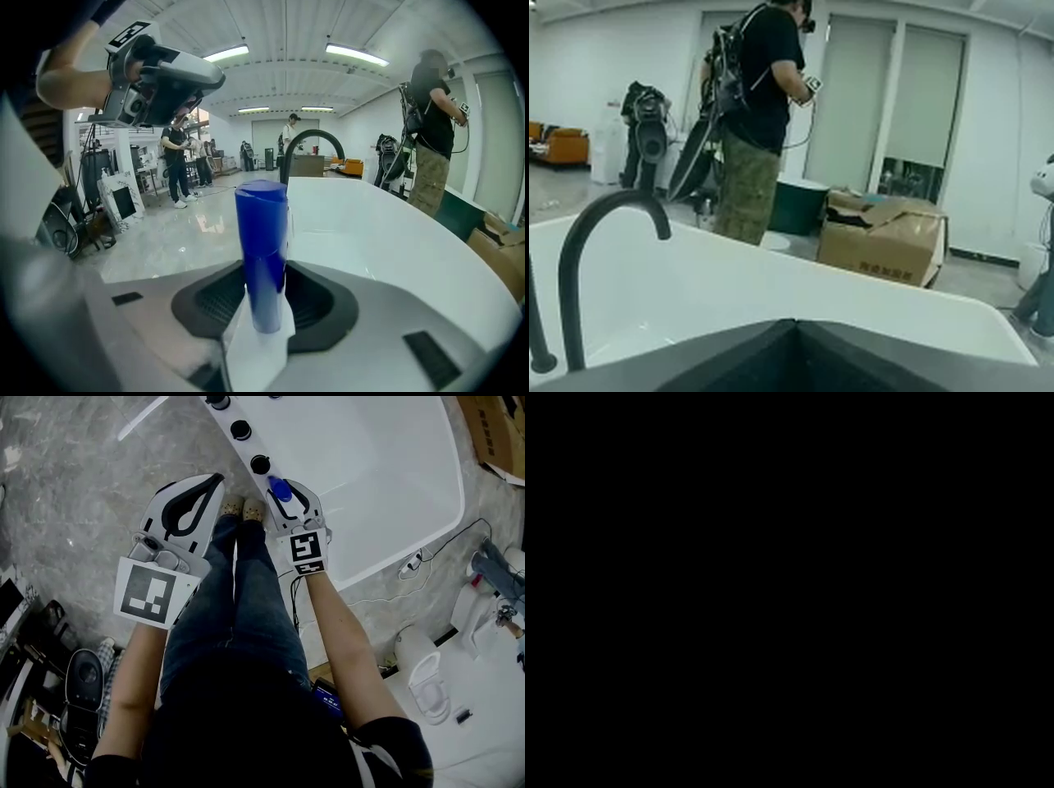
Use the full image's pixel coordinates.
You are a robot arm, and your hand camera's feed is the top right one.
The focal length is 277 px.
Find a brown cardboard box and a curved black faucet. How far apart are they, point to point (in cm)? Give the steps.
Brown cardboard box: pixel (882, 239), depth ≈ 174.0 cm
Curved black faucet: pixel (570, 285), depth ≈ 25.7 cm
Gap in the image plane ≈ 85.3 cm
Depth gap = 174.0 - 25.7 = 148.3 cm
Straight-line distance = √(gap in the image plane² + depth gap²) = √(85.3² + 148.3²) = 171.1 cm
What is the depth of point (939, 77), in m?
2.992
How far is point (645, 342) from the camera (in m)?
0.913
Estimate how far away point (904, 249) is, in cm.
170.1
